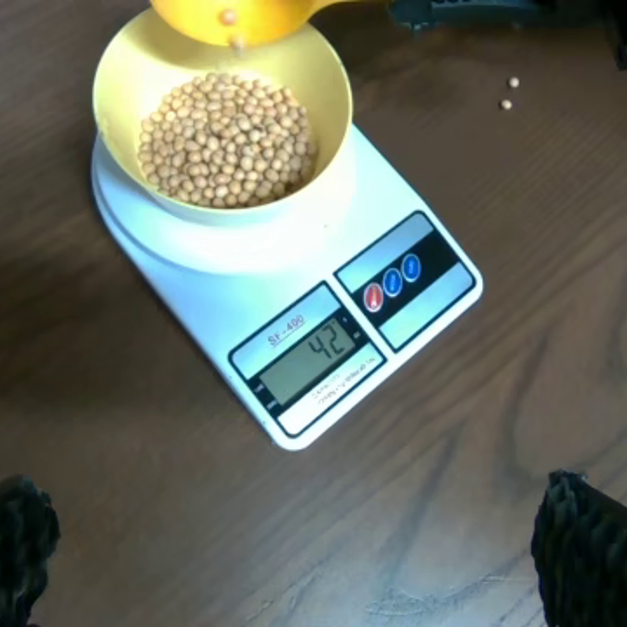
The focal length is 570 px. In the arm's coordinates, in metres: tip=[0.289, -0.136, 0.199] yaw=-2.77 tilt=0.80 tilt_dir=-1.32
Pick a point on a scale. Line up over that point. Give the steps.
Scale: at (296, 331)
Spot straight below the gripper: (251, 511)
Gap right in the image ≈ 0.021 m
Gap up in the image ≈ 0.090 m
Image right, in the arm's axes = (cos(yaw), sin(yaw)) = (cos(-2.77), sin(-2.77)) = (-0.932, -0.363)
Image up, in the arm's axes = (-sin(yaw), cos(yaw)) = (0.363, -0.932)
Move = gap right × image right + gap up × image up = 0.021 × (-0.932, -0.363) + 0.090 × (0.363, -0.932) = (0.013, -0.092) m
New position = tip + move = (0.289, -0.136) + (0.013, -0.092) = (0.302, -0.228) m
Distance to move = √(0.013² + (-0.092)²) = 0.093 m
Lined up before moving (within 0.02 m)? 0.093 ≥ 0.02, so no
